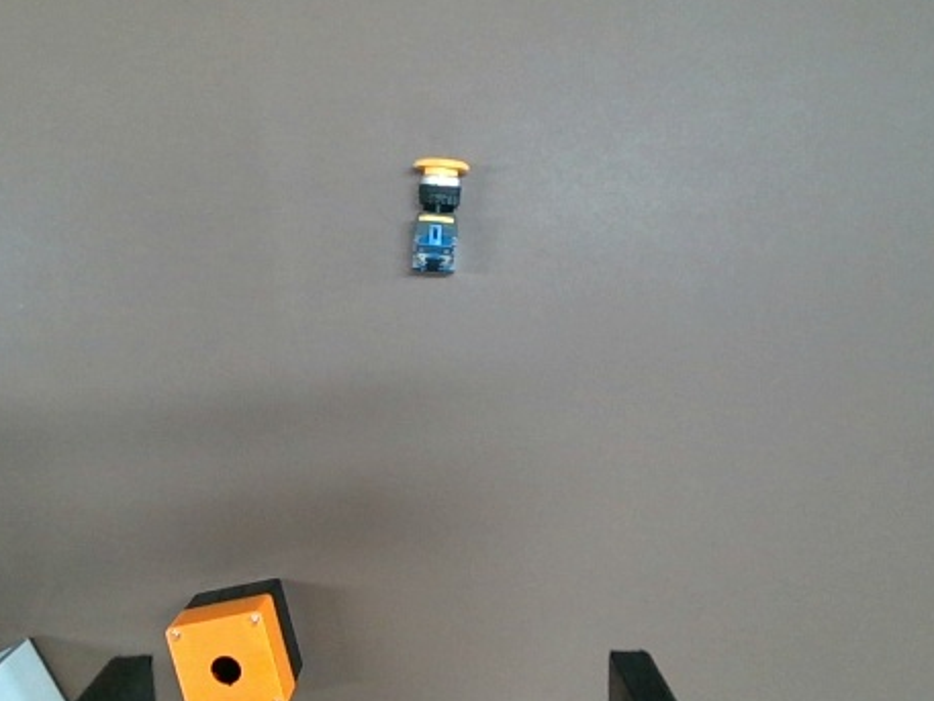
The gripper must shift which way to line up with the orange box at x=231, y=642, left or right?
Left.
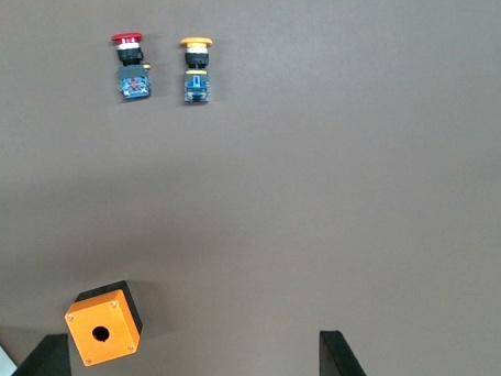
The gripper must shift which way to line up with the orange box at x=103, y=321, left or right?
Left.
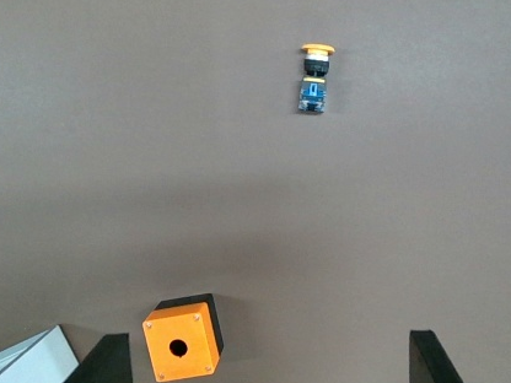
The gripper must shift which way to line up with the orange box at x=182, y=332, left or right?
Left.
